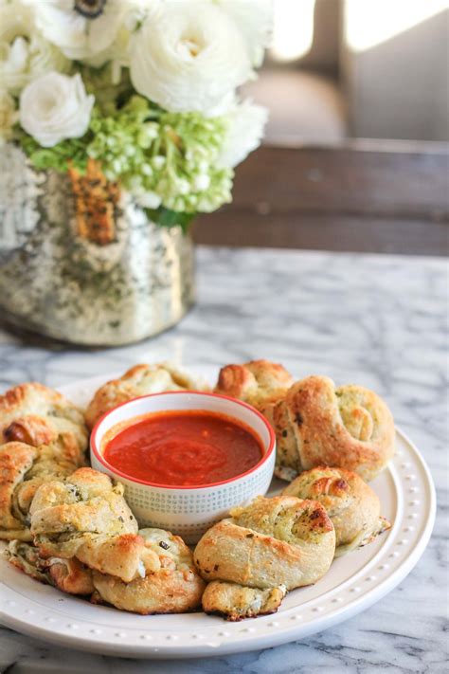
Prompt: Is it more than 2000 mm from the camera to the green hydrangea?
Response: No

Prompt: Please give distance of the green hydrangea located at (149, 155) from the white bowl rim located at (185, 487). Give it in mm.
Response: About 303 mm

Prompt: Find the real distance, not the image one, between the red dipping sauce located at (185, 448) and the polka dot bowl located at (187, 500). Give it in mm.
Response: About 53 mm

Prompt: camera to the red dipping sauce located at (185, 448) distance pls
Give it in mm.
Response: About 821 mm

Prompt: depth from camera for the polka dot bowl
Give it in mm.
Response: About 774 mm

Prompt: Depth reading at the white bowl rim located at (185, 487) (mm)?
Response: About 772 mm

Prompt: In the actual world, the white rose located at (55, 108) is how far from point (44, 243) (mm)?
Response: About 132 mm

